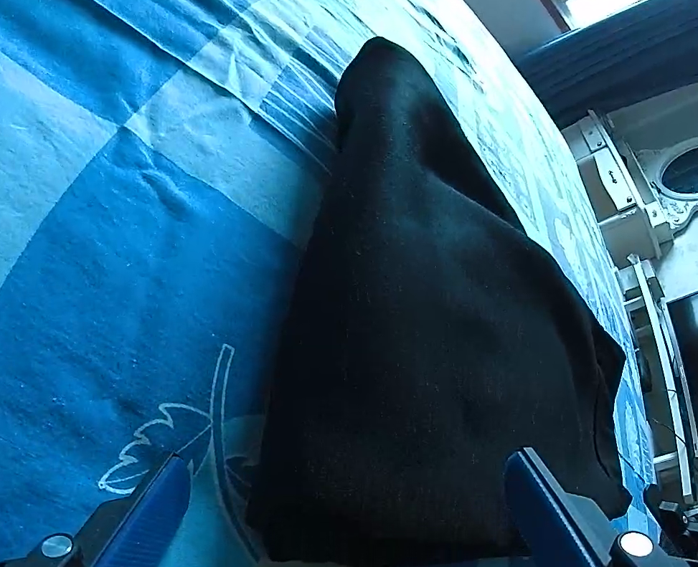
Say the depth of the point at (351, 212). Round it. Its depth is about 16 cm.
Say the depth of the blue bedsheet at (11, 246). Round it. Its depth is about 9 cm.
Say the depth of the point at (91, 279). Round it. Its depth is about 10 cm.
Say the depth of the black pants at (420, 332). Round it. Its depth is about 15 cm.
